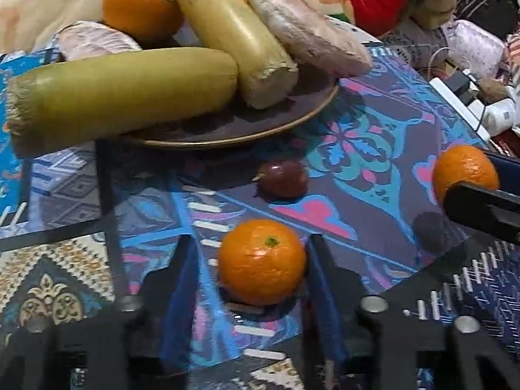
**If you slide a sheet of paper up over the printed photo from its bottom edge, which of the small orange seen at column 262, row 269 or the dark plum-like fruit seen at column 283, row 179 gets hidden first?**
The small orange

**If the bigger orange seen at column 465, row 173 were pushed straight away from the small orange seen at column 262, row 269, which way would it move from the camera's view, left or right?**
Right

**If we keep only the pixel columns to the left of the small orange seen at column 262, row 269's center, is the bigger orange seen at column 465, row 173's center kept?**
No

